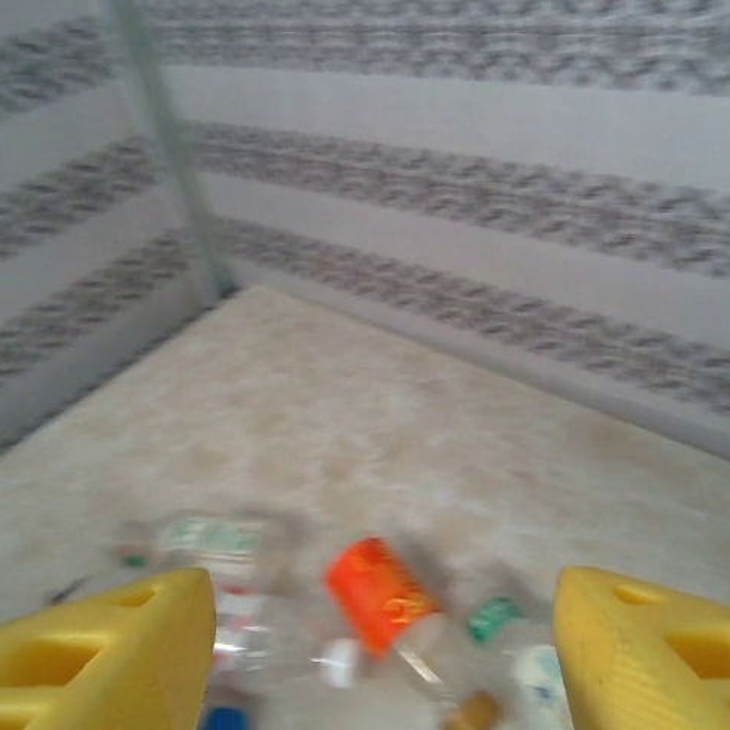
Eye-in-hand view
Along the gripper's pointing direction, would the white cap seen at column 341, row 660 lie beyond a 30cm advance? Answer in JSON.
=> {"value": false}
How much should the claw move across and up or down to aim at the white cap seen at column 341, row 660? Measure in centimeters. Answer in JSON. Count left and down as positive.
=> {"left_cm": 2.6, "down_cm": 28.1}
